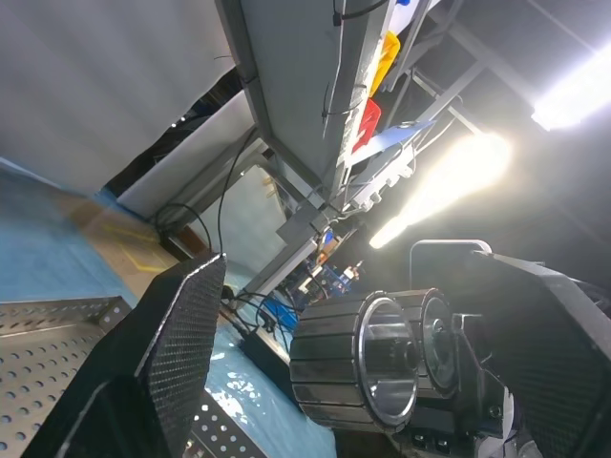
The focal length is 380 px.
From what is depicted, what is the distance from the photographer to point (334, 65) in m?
0.381

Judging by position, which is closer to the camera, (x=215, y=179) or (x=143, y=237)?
(x=143, y=237)

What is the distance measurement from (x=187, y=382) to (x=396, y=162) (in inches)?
42.85

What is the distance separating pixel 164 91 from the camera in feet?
2.297

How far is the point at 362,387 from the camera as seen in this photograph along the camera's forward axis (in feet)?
0.282

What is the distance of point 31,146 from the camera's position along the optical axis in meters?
0.594

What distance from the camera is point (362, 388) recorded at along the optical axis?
86mm

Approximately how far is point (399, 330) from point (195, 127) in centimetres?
92.0

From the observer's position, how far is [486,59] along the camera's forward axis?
1.091 m

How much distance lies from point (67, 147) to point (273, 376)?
0.579 metres

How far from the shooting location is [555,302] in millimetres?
70

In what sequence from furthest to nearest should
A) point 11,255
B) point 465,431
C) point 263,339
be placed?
point 263,339
point 11,255
point 465,431

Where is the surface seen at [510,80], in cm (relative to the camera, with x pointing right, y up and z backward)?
(59.7, 43.8, -109.0)

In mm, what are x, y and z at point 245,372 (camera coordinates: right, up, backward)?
(-109, -260, -682)

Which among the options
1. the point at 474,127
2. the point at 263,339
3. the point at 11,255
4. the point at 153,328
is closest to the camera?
the point at 153,328

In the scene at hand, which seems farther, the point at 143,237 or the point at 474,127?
the point at 474,127

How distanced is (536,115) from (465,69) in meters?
0.253

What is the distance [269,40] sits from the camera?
1.921 ft

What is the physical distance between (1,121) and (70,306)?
1.218 ft

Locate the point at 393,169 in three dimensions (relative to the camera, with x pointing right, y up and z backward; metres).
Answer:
(0.260, 0.180, -1.117)

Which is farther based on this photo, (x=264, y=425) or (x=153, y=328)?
(x=264, y=425)

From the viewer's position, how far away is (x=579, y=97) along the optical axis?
3.411 ft

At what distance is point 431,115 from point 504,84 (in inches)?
10.66
